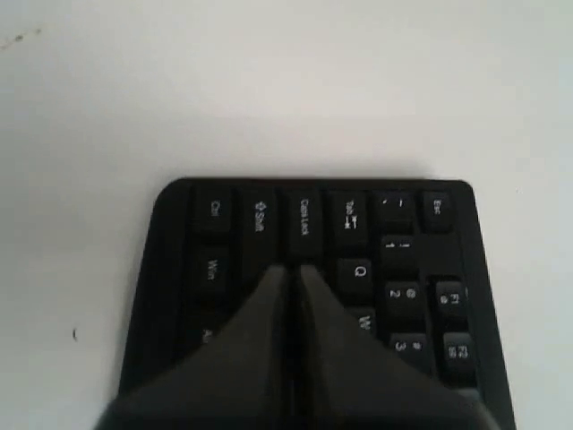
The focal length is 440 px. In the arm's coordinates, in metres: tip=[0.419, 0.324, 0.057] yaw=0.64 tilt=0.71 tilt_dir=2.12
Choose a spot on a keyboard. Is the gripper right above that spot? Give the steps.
Keyboard: pixel (395, 245)
Going straight down, the gripper lands at: (272, 333)
Gap right in the picture ≈ 0.048 m
Gap up in the picture ≈ 0.034 m
Picture right, in the arm's axes = (cos(yaw), sin(yaw)) = (cos(0.64), sin(0.64)) = (0.802, 0.597)
Picture up, in the arm's axes = (-sin(yaw), cos(yaw)) = (-0.597, 0.802)
Move = gap right × picture right + gap up × picture up = 0.048 × (0.802, 0.597) + 0.034 × (-0.597, 0.802) = (0.018, 0.056) m
Target = tip + move = (0.419, 0.324) + (0.018, 0.056) = (0.437, 0.380) m
Length of the move = √(0.018² + 0.056²) = 0.059 m
Lined up (within 0.02 m)? 0.059 ≥ 0.02, so no
